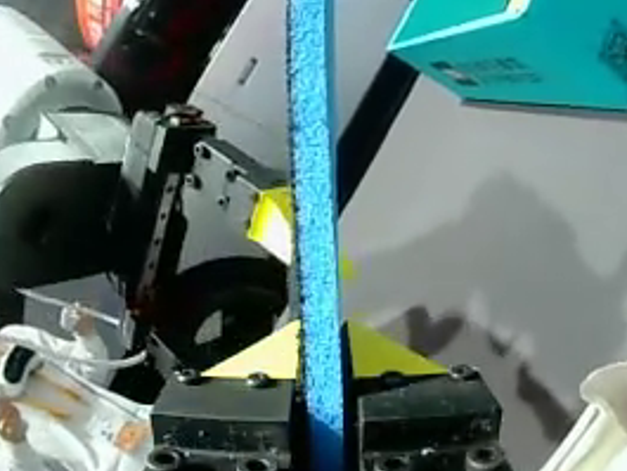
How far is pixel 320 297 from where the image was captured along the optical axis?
87 millimetres

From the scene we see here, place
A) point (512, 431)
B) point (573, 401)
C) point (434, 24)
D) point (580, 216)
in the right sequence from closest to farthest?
point (573, 401) < point (512, 431) < point (580, 216) < point (434, 24)

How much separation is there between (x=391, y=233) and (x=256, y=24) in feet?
6.64

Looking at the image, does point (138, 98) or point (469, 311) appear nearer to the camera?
point (469, 311)

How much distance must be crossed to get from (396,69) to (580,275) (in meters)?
2.44

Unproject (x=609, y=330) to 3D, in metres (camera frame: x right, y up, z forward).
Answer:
(0.205, -0.075, 0.306)

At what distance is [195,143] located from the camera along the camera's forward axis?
0.671ft

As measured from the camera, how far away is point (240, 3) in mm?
2471

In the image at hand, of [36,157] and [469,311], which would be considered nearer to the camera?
[36,157]

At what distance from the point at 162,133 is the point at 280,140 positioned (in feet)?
7.96

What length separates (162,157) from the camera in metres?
0.20

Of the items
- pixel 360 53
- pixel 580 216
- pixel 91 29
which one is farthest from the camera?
pixel 91 29

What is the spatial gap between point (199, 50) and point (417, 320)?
2.36 m

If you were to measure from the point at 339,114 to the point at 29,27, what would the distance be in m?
2.40

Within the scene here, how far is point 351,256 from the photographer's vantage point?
854mm

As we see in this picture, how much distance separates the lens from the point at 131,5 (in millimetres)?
2336

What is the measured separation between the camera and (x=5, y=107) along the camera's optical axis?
24.6cm

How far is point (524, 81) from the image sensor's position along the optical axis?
45.8 cm

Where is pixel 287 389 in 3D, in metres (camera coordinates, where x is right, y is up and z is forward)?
(-0.005, -0.029, 0.091)

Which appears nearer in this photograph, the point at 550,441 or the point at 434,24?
the point at 550,441

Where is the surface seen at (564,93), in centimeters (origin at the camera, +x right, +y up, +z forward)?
(23.8, 12.6, 41.8)

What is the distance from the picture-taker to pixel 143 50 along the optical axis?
2473 mm

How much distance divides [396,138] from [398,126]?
0.03 meters
